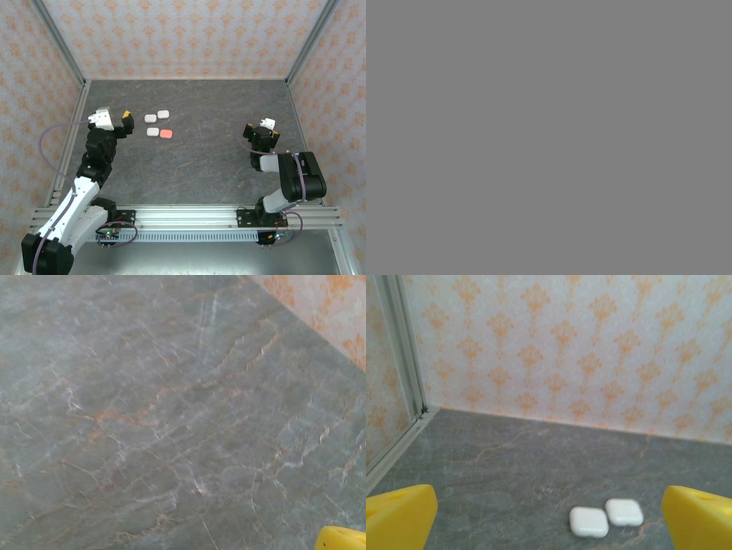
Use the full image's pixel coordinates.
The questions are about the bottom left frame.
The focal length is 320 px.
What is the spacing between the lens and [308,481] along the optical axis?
0.627 ft

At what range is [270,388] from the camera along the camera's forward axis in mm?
243

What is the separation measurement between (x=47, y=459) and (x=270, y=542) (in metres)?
0.13

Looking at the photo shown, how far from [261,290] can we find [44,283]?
228mm

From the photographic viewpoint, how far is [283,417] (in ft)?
0.73

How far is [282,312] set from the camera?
318 mm

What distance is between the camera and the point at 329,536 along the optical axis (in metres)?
0.09

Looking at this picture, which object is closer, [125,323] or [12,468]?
[12,468]

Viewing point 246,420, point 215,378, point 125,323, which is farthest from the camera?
point 125,323

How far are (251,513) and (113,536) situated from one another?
0.242 ft

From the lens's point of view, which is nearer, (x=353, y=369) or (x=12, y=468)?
(x=12, y=468)

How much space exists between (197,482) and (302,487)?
60 mm

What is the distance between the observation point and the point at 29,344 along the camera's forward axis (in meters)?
0.26

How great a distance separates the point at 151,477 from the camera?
7.24 inches

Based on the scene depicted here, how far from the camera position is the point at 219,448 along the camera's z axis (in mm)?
202

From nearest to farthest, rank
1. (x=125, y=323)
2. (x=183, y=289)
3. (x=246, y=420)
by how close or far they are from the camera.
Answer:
(x=246, y=420) < (x=125, y=323) < (x=183, y=289)

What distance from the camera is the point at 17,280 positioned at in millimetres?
331

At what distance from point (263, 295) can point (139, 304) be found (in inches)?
5.01

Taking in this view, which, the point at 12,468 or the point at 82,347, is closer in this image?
the point at 12,468

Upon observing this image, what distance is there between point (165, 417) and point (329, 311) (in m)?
0.23

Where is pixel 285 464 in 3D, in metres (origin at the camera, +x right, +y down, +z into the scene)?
(0.061, 0.031, 0.198)

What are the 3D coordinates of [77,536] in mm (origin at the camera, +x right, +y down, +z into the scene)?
(-53, 63, 157)

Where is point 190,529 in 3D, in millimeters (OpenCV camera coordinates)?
(4, 61, 165)
